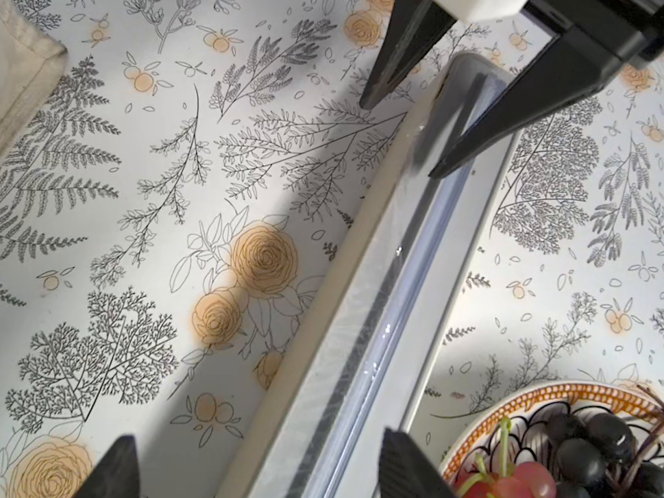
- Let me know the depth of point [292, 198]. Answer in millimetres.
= 283
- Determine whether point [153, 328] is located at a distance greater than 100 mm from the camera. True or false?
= true
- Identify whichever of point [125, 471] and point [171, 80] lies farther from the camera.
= point [171, 80]
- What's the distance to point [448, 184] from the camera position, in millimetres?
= 244
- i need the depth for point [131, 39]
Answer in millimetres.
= 272
